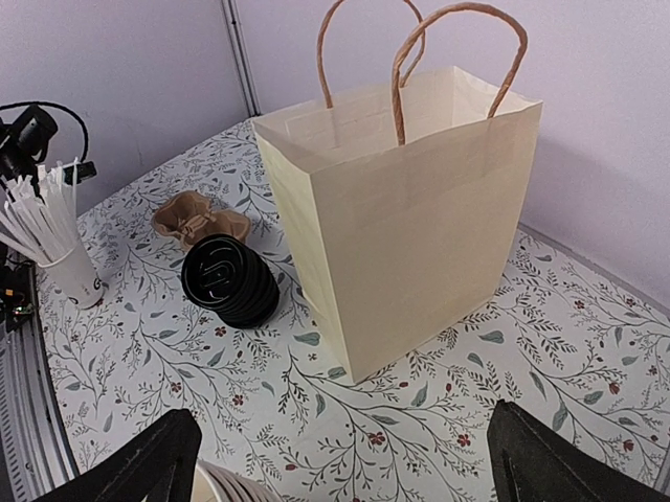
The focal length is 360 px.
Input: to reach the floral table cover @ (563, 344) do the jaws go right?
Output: Yes.
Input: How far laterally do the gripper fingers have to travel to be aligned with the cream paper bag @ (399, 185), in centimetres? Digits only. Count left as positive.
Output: -3.9
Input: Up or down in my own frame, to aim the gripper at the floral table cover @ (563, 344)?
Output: down
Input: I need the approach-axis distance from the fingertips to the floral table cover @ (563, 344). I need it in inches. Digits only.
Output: 8.6
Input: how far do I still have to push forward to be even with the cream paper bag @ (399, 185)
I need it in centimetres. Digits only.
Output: 15.6
